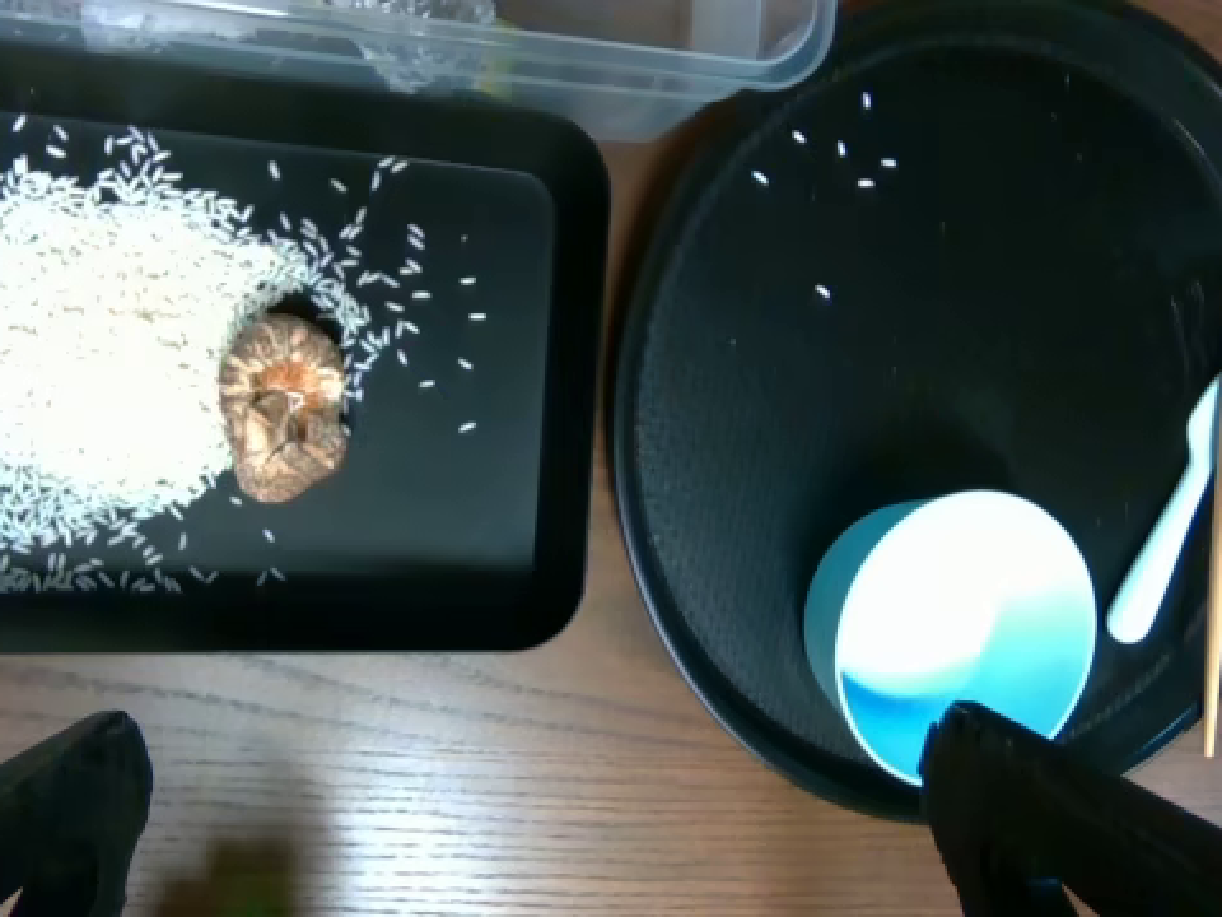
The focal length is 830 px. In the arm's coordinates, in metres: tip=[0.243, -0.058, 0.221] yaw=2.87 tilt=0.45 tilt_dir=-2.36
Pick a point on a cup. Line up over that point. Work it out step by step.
Cup: at (948, 607)
Spot straight below the gripper: (397, 507)
Error right in the picture: about 0.239 m
Error up in the picture: about -0.049 m
Picture right, in the arm's axes = (cos(yaw), sin(yaw)) = (cos(2.87), sin(2.87)) = (-0.963, 0.268)
Picture up, in the arm's axes = (-sin(yaw), cos(yaw)) = (-0.268, -0.963)
Move = error right * picture right + error up * picture up = 0.239 * (-0.963, 0.268) + (-0.049) * (-0.268, -0.963) = (-0.217, 0.111) m
Target = tip + move = (0.243, -0.058) + (-0.217, 0.111) = (0.026, 0.053) m
Length of the move = sqrt((-0.217)^2 + 0.111^2) = 0.244 m
Lined up already (within 0.02 m)? 0.244 >= 0.02, so no
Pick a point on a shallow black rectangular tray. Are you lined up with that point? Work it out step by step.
Shallow black rectangular tray: at (434, 546)
Spot straight below the gripper: (397, 507)
Error right in the picture: about 0.015 m
Error up in the picture: about -0.016 m
Picture right, in the arm's axes = (cos(yaw), sin(yaw)) = (cos(2.87), sin(2.87)) = (-0.963, 0.268)
Picture up, in the arm's axes = (-sin(yaw), cos(yaw)) = (-0.268, -0.963)
Move = error right * picture right + error up * picture up = 0.015 * (-0.963, 0.268) + (-0.016) * (-0.268, -0.963) = (-0.010, 0.019) m
Target = tip + move = (0.243, -0.058) + (-0.010, 0.019) = (0.233, -0.039) m
Length of the move = sqrt((-0.010)^2 + 0.019^2) = 0.021 m
Lined up (within 0.02 m)? 0.021 >= 0.02, so no
